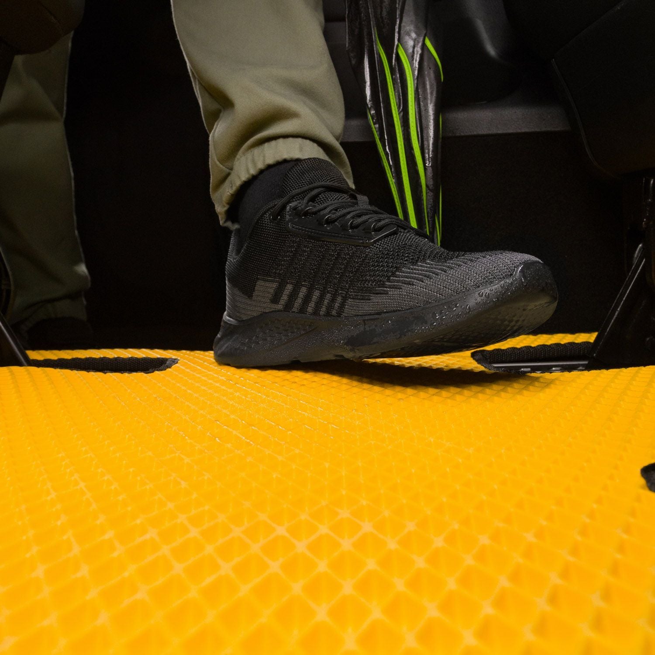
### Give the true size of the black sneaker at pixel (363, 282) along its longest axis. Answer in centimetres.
27.5cm

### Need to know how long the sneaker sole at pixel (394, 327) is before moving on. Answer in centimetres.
27.0cm

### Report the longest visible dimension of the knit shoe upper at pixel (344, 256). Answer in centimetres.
25.9cm

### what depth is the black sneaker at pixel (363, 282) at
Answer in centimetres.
53.4cm

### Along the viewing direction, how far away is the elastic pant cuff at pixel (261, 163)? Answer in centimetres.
63.0cm

